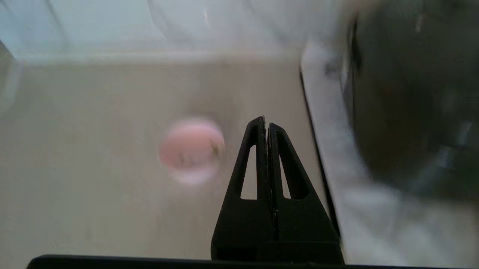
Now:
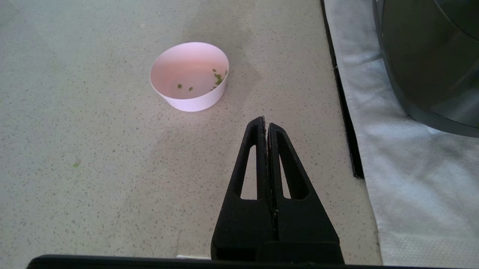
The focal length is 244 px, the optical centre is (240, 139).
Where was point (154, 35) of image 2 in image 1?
[160, 110]
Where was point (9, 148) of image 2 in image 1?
[29, 217]
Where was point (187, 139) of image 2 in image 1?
[188, 207]
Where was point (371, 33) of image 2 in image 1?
[343, 109]
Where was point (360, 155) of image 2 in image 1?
[338, 220]
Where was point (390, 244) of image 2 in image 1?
out of view
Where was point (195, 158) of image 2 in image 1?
[196, 225]
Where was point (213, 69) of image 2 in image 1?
[211, 143]
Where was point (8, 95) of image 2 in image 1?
[30, 165]
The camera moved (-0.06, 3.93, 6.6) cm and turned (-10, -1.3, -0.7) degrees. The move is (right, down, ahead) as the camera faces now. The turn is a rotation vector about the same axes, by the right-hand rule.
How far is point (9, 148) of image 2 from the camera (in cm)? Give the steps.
Match in image 1: (29, 217)
Lens distortion: small
With the camera's turn undone = (29, 217) rotated by (10, 1.3, 0.7) degrees = (45, 169)
Shift in x = 45 − 9 = 36 px
Pixels from centre = 45 − 240 = -195 px
Depth = (focal length × move right − pixels from centre × move ahead) / shift = (244 × (-0.06) − (-195) × 6.6) / 36 = (-14.64 − (-1287)) / 36 = 1272.36 / 36 = 35.3 cm
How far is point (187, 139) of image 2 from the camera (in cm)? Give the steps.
Match in image 1: (188, 207)
Lens distortion: small
With the camera's turn undone = (188, 207) rotated by (10, 1.3, 0.7) degrees = (195, 162)
Shift in y = 162 − 139 = 23 px
Pixels from centre = 162 − 139 = 23 px
Depth = (focal length × move down − pixels from centre × move ahead) / shift = (244 × 3.93 − 23 × 6.6) / 23 = (958.92 − 151.8) / 23 = 807.12 / 23 = 35.1 cm
